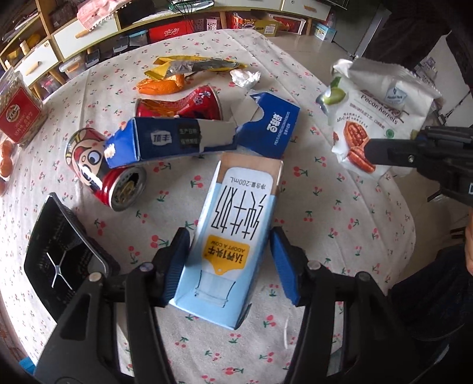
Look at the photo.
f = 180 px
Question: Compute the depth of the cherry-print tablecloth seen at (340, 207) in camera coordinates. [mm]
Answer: 170 mm

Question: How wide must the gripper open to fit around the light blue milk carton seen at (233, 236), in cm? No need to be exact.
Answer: 4 cm

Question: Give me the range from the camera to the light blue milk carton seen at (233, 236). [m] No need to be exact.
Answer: 0.10 m

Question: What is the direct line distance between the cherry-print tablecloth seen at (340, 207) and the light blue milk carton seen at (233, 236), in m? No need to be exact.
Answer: 0.14 m

